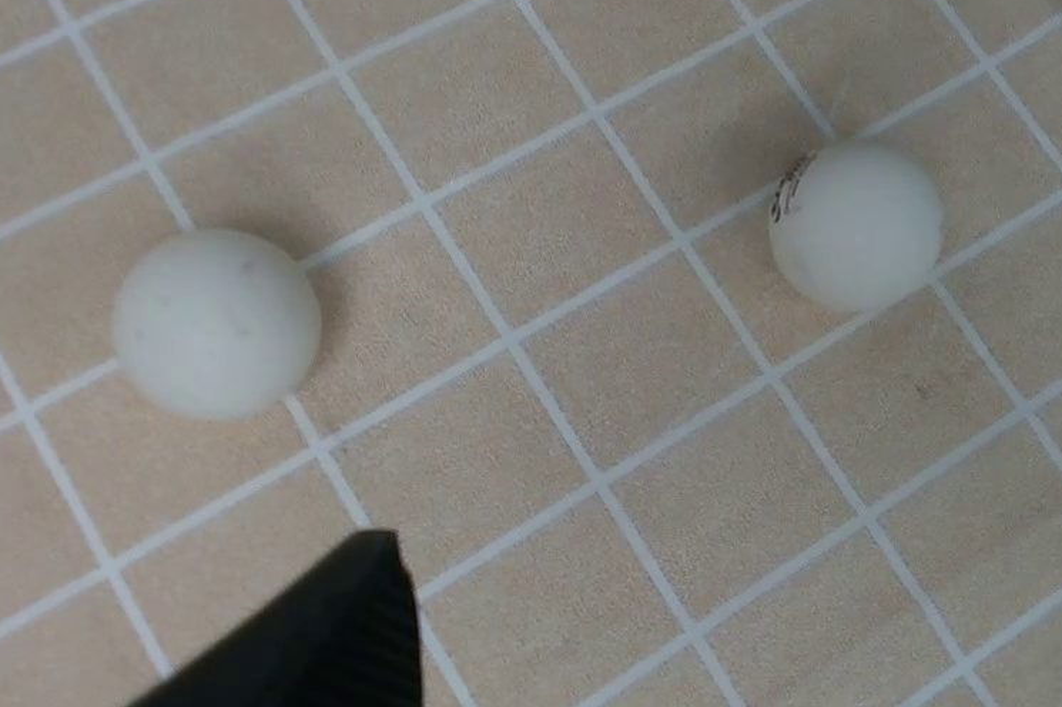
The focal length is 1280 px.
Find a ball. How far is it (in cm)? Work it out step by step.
Pixel: (214, 324)
Endpoints: (217, 230), (217, 419)
Span in the image = 419 - 230 = 189 px
Actual span ≈ 3.8 cm
Distance = focal length * actual span / span in the image = 1280 * 3.8 / 189 = 25.7 cm
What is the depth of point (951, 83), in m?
0.332
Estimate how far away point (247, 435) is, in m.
0.282
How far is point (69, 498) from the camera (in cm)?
27.3
